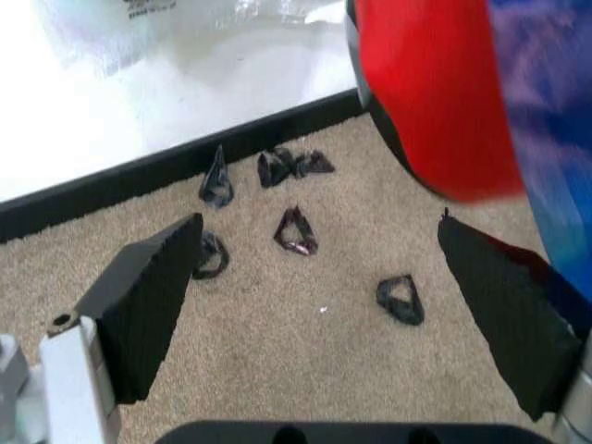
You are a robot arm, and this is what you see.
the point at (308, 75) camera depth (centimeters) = 48.4
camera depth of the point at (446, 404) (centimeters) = 35.6
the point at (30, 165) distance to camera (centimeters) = 37.4
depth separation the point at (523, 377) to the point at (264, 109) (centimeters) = 40.0
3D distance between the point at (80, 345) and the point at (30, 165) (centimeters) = 42.7
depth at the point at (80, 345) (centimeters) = 6.6
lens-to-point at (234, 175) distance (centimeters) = 49.6
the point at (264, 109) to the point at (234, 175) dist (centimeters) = 9.3
